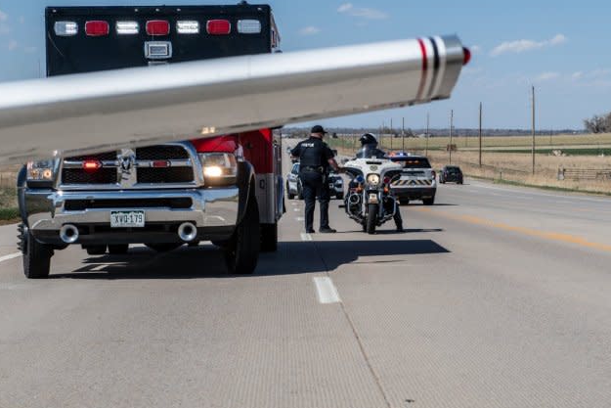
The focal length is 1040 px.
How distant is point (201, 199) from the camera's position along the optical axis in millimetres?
11259

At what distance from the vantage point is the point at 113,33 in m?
12.9

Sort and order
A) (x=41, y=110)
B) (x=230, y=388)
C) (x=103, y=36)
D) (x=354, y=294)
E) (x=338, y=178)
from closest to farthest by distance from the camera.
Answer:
(x=41, y=110), (x=230, y=388), (x=354, y=294), (x=103, y=36), (x=338, y=178)

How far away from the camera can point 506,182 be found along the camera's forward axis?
256 feet

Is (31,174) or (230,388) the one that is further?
(31,174)

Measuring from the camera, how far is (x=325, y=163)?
18497mm

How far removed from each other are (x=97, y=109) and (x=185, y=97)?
0.22 m

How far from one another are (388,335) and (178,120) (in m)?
5.45

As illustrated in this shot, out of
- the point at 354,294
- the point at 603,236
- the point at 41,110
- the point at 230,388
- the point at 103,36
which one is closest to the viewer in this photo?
the point at 41,110

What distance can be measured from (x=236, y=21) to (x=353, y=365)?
7.43m

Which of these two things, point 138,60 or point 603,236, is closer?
point 138,60

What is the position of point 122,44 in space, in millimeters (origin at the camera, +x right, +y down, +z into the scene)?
(-2269, -1978, 12947)

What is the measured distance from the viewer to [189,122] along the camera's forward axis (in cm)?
277

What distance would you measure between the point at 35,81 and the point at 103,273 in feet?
33.5

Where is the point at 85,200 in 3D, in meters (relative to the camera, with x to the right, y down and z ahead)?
(-2.38, -0.04, 11.24)

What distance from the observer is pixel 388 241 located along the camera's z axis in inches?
693

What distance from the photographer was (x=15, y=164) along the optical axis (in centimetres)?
316

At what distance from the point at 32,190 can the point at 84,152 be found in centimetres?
863

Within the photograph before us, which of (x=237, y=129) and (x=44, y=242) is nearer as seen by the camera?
(x=237, y=129)

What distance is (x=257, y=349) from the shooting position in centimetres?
738

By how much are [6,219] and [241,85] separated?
86.9ft

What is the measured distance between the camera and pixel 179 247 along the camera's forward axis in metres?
16.9

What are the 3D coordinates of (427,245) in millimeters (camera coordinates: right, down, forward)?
(1959, 658, 16568)
